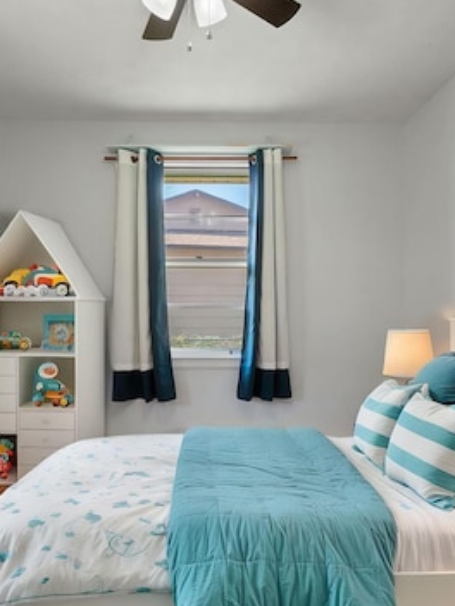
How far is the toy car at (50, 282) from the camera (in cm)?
341.8
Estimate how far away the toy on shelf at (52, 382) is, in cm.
344.9
